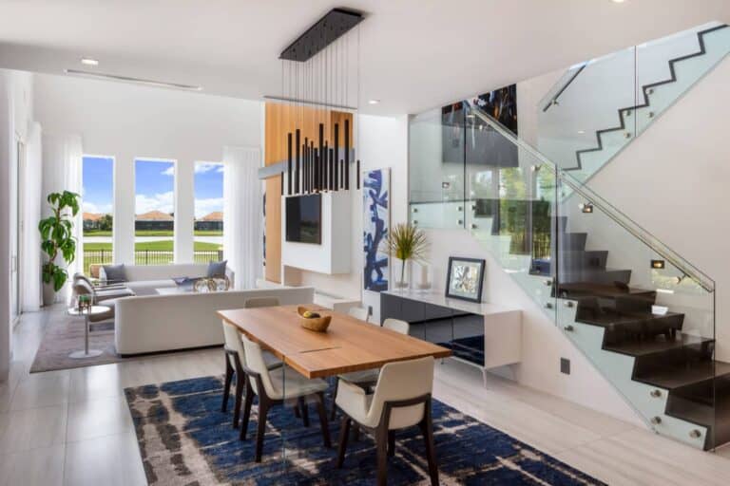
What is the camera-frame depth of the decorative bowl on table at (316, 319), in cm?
351.8
